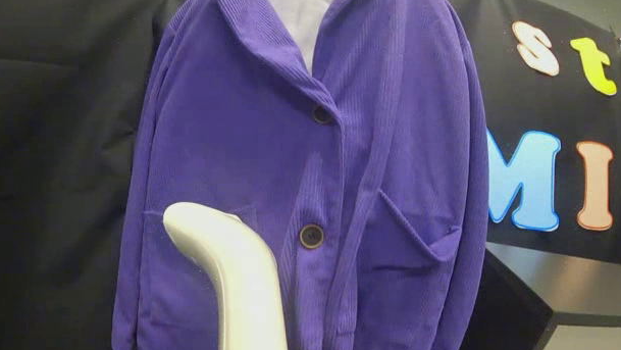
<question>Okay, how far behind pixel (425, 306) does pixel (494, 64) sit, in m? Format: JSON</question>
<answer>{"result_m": 0.571}</answer>
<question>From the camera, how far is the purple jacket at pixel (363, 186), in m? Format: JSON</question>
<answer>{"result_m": 0.275}</answer>
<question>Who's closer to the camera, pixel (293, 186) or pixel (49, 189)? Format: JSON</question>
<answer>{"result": "pixel (293, 186)"}</answer>
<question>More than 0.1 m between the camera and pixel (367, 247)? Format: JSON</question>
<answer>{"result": true}</answer>
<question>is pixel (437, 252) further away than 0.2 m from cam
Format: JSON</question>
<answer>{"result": true}</answer>
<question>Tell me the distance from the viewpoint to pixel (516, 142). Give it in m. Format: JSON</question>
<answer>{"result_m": 0.811}</answer>
